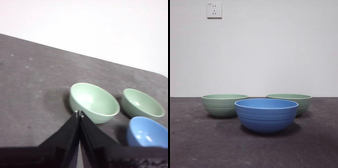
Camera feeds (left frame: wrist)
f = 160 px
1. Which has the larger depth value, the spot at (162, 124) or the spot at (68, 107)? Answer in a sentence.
It would be the spot at (162, 124).
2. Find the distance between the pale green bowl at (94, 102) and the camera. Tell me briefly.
Roughly 47.1 centimetres from the viewpoint.
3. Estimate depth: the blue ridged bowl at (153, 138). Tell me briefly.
About 43.2 centimetres.
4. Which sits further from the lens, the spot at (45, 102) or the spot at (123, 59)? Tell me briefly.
Looks like the spot at (123, 59).
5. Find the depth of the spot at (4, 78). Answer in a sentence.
Its depth is about 43.0 centimetres.
